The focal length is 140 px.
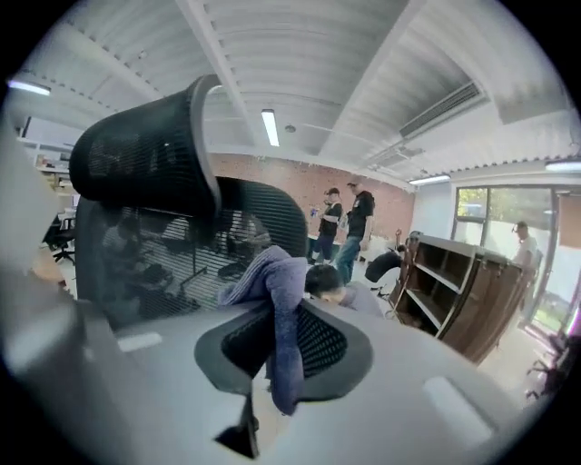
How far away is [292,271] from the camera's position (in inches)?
3.57

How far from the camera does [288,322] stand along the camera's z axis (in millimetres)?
84

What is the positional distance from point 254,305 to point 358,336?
0.210 ft

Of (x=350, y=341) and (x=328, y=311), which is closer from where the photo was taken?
(x=350, y=341)

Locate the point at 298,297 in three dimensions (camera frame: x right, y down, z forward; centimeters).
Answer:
(0.6, 5.1, 8.9)

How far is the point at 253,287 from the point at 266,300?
0.013 meters

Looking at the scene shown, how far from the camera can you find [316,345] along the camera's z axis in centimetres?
6.7

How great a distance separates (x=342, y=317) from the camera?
0.067 meters

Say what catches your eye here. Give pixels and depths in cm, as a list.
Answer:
- cloth (276, 309): 8.5 cm

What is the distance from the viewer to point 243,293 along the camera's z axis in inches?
3.50

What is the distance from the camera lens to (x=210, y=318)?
6.0 cm

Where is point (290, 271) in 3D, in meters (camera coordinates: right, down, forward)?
(0.000, 0.032, 0.090)

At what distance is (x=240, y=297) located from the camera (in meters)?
0.088

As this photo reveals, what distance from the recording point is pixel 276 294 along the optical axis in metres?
0.086

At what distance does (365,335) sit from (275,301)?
5.8 cm

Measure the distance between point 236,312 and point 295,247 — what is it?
18.6cm
